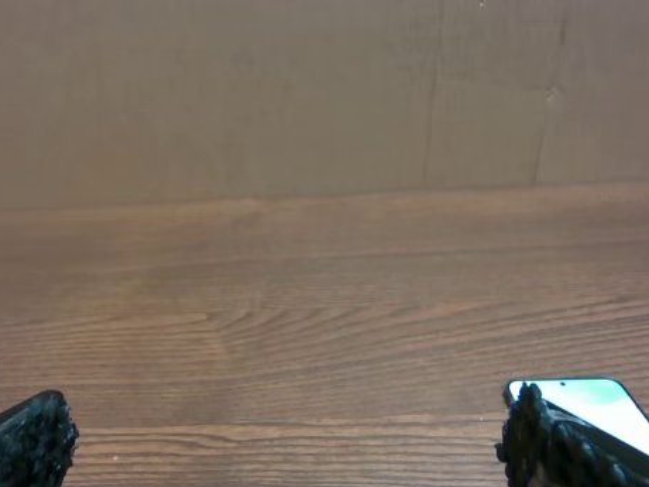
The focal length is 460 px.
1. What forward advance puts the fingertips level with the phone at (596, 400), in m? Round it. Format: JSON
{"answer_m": 0.15}
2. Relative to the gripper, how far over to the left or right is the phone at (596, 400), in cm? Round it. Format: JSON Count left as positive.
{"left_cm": -19}
